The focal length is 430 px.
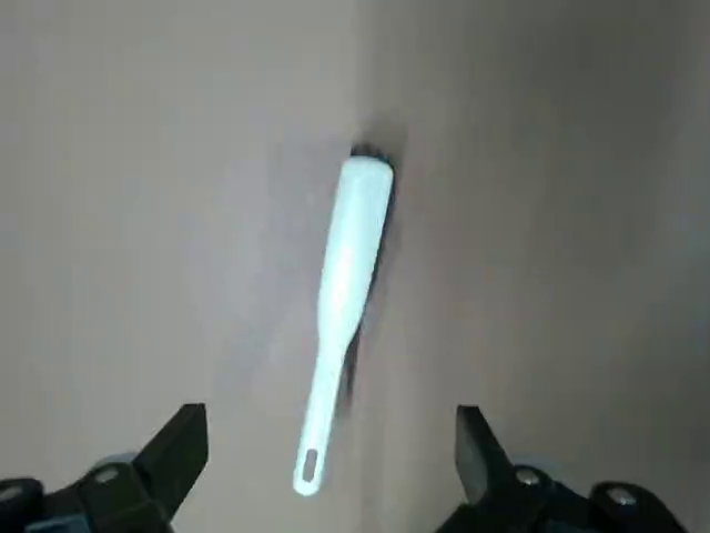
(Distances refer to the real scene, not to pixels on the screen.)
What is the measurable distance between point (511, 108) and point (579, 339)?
213 millimetres

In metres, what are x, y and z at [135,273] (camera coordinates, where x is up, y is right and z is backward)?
(-0.001, -0.198, -0.385)

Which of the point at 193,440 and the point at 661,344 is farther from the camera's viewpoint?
the point at 661,344

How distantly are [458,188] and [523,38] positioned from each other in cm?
11.7

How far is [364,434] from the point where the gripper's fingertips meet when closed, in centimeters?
29.4

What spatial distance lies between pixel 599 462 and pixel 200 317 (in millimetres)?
418

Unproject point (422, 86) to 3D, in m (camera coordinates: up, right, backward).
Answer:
(0.142, 0.050, -0.326)

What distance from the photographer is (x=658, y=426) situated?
0.414 m

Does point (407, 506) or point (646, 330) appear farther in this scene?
point (407, 506)

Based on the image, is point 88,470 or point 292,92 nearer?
point 292,92

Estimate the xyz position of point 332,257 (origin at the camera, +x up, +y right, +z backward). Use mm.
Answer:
(12, -20, -346)

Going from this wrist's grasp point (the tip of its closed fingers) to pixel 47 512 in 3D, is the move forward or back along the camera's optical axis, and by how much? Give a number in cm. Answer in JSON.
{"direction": "back", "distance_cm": 6.3}

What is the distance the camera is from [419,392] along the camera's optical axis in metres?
0.410

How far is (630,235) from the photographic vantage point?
1.173 feet

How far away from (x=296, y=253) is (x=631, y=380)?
33.2 centimetres

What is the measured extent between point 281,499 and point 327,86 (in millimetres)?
411

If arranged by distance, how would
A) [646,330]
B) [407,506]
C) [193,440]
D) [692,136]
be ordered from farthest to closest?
[407,506] → [646,330] → [692,136] → [193,440]

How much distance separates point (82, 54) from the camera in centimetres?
33.0

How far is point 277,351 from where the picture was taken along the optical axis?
1.323ft

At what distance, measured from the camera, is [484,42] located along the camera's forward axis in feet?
1.037

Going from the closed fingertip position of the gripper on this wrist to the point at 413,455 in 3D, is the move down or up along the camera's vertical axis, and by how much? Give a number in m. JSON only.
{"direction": "down", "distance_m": 0.135}

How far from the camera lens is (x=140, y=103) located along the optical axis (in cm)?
34.0

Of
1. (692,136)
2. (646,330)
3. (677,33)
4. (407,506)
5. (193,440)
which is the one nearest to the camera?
(193,440)

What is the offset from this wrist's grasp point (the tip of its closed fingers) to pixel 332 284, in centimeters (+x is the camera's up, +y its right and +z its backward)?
(4.1, -1.2, -19.6)

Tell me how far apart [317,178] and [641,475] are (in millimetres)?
435

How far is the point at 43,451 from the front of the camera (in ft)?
1.477

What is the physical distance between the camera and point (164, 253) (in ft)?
1.240
